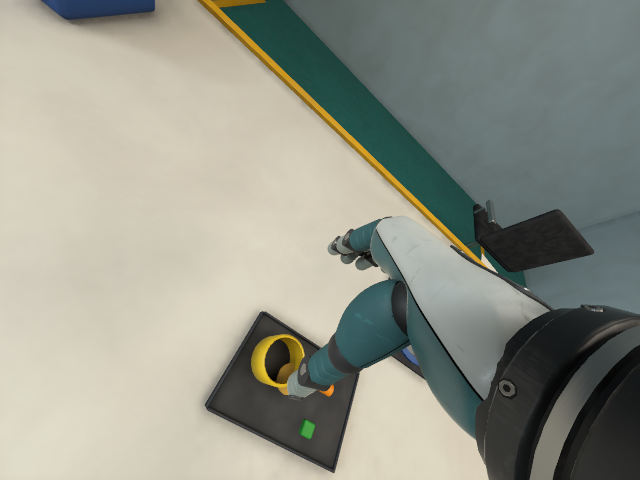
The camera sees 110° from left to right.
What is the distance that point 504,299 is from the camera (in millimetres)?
67

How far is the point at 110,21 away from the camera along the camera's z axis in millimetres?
449

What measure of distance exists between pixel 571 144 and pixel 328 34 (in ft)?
10.191

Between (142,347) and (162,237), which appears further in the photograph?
(162,237)

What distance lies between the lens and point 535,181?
2979 millimetres

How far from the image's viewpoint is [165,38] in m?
0.505

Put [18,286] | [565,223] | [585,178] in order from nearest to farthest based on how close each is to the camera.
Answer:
1. [18,286]
2. [565,223]
3. [585,178]

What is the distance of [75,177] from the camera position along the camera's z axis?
322mm

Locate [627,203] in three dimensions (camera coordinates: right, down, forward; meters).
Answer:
(3.780, -0.449, 2.773)

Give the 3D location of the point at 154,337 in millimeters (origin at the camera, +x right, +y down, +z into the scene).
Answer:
(-221, 130, 301)

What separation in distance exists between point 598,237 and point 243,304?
14.951 ft

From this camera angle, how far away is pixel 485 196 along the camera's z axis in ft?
11.018

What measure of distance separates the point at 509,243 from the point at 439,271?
209.1cm

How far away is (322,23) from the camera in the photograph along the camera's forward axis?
8.744 ft

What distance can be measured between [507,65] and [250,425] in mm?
3543

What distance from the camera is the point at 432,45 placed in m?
2.446

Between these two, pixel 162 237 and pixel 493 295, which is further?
pixel 162 237

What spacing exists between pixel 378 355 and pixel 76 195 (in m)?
0.439

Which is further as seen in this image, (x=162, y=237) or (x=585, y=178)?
(x=585, y=178)

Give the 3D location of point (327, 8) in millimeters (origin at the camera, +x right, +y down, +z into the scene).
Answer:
(85, -2623, 2556)

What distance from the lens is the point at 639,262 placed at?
2.500m

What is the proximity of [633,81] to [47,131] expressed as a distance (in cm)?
399.9

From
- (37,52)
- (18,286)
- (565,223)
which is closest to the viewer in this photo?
(18,286)
